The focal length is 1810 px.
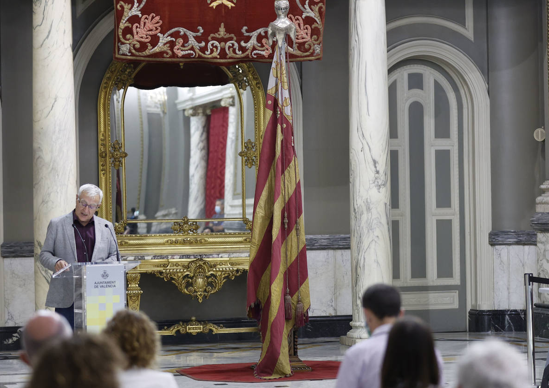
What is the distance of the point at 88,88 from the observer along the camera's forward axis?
706 inches

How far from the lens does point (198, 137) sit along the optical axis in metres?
18.4

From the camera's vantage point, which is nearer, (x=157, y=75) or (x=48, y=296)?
(x=48, y=296)

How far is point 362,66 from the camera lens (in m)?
16.1

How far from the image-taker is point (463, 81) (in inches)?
747

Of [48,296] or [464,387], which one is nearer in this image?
[464,387]

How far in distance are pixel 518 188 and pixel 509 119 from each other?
0.73 meters

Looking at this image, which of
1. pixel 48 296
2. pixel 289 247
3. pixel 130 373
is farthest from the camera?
pixel 289 247

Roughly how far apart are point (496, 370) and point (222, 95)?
14.0m

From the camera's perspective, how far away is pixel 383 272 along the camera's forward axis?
632 inches

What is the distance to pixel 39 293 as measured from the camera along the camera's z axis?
50.5 feet

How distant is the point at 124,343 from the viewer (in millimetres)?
5992

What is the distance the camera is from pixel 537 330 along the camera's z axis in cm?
1756

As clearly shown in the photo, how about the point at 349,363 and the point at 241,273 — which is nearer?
the point at 349,363

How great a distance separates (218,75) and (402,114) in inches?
80.2

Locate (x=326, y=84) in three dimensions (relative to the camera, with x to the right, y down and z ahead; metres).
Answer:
(0.53, -1.11, 18.37)

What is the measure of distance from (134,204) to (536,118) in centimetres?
426

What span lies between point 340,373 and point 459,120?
12893 mm

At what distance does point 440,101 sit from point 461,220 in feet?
4.19

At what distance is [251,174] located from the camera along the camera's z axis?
1845 centimetres

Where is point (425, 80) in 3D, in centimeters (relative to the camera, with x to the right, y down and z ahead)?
(159, -120, 1908)

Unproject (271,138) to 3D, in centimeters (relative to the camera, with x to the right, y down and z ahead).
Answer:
(-2, -43, 1395)

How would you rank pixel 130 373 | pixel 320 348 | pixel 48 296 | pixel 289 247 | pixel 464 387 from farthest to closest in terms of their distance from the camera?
pixel 320 348 → pixel 289 247 → pixel 48 296 → pixel 130 373 → pixel 464 387
